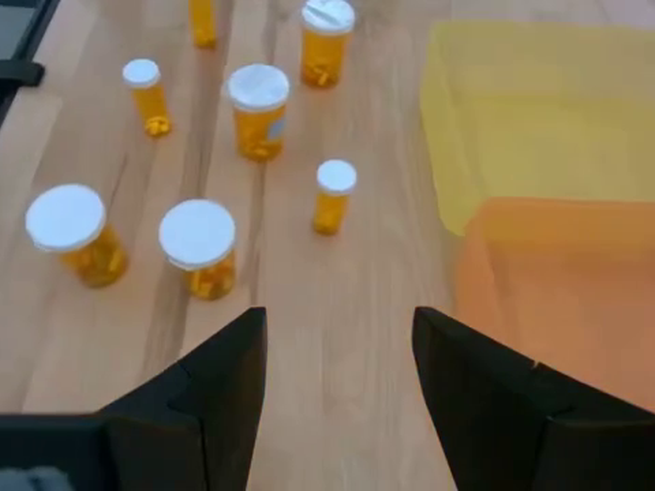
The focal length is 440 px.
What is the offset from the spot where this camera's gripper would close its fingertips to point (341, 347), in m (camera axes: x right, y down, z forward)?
(0.006, 0.051, 0.195)

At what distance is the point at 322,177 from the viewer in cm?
29.5

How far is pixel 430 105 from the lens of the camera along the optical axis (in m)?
0.381

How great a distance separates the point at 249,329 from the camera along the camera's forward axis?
0.089 meters

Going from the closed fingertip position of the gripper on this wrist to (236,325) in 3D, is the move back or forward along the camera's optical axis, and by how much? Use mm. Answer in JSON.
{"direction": "back", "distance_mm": 18}

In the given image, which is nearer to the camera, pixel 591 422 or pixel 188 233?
pixel 591 422

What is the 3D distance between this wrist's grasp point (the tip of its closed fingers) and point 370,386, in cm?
20.0

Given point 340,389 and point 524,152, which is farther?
point 524,152

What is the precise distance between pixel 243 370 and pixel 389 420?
0.764 feet

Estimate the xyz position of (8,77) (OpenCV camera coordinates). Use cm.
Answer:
(-28.8, -15.2, 37.7)

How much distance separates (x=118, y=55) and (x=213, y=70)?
96 mm

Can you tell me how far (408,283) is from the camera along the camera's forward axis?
1.093 ft

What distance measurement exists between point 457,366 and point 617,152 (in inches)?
16.77

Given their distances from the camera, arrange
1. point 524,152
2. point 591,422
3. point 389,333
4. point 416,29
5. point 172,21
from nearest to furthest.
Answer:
1. point 591,422
2. point 389,333
3. point 524,152
4. point 172,21
5. point 416,29

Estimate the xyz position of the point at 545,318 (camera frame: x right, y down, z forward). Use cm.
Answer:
(15.7, 5.3, 33.1)

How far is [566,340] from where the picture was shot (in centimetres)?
32.5

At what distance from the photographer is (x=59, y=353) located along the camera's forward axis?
278mm

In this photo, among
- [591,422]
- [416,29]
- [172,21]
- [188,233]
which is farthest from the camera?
[416,29]

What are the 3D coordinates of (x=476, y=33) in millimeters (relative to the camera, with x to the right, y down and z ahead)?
(128, -184, 390)

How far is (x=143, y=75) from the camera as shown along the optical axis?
324 mm

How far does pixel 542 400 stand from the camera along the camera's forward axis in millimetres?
64

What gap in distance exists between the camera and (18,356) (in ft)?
0.900

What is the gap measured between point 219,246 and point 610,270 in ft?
0.985

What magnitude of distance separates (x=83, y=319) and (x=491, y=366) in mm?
293

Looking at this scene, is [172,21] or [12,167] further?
[172,21]

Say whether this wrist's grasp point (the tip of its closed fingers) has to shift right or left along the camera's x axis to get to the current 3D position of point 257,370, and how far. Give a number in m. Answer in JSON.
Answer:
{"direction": "left", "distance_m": 0.017}

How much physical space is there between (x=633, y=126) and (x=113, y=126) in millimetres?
482
